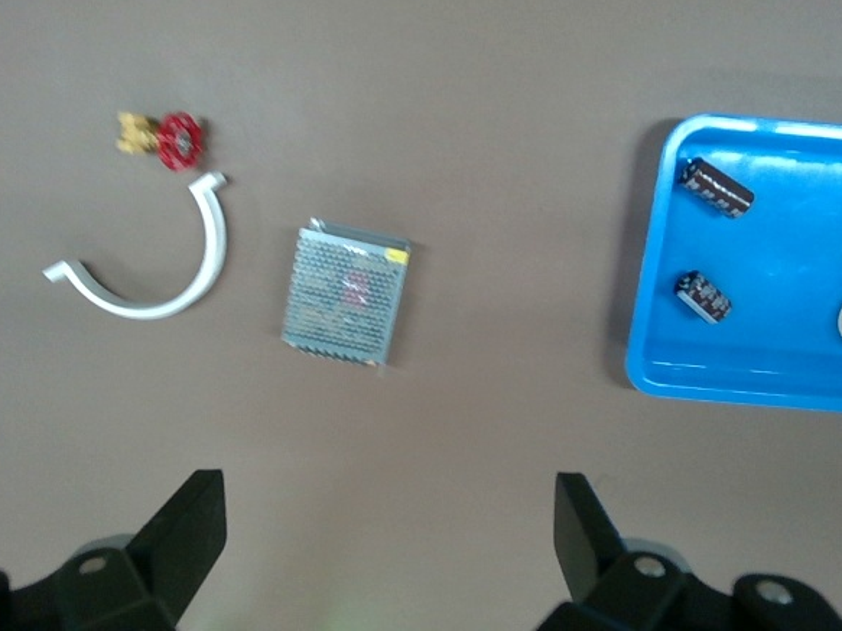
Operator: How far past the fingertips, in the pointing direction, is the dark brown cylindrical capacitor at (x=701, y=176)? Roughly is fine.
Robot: 0.34m
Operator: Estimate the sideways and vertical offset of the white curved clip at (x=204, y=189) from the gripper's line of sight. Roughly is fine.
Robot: left by 0.19m; up by 0.12m
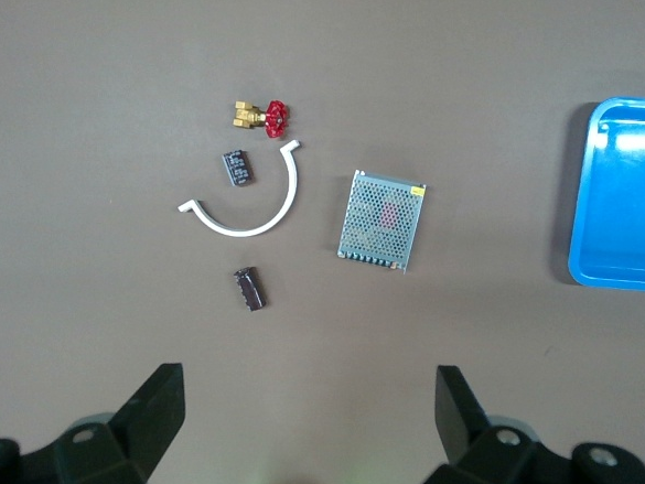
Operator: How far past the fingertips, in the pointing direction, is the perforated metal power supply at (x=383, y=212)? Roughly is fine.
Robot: 0.44m
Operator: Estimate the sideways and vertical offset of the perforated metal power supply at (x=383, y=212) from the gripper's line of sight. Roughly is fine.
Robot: right by 0.07m; up by 0.05m
